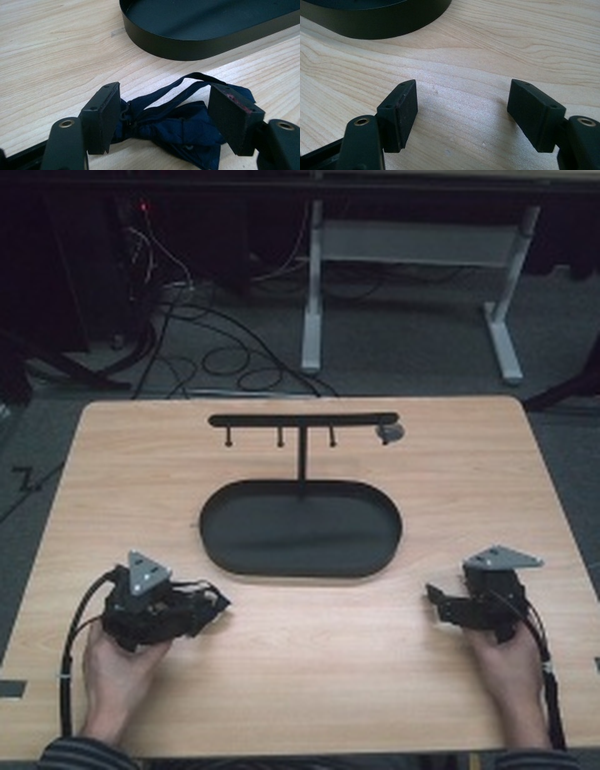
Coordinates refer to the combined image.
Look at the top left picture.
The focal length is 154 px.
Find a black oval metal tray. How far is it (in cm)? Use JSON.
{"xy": [197, 45], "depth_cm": 14.8}
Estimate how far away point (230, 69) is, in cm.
16.1
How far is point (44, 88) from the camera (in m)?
0.156
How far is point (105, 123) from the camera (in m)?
0.073
